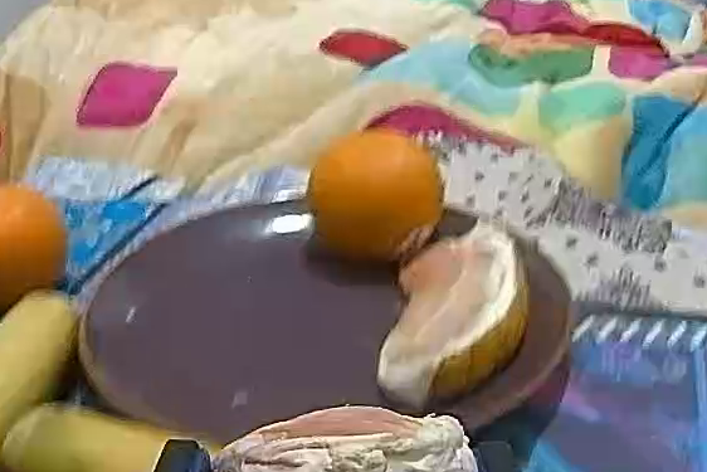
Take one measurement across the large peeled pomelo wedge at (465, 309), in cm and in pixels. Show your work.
Real span ≈ 5.9 cm
Opposite edges: (381, 347), (524, 283)
Apparent span = sqrt((524 - 381)^2 + (347 - 283)^2) = 157 px
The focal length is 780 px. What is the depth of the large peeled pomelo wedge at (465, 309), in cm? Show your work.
Depth = focal length * real span / apparent span = 780 * 5.9 / 157 = 29.3 cm
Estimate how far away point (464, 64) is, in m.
0.673
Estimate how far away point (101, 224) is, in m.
0.428
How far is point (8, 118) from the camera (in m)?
0.771
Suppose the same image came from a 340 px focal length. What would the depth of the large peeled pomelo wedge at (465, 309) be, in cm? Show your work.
Depth = focal length * real span / apparent span = 340 * 5.9 / 157 = 12.8 cm
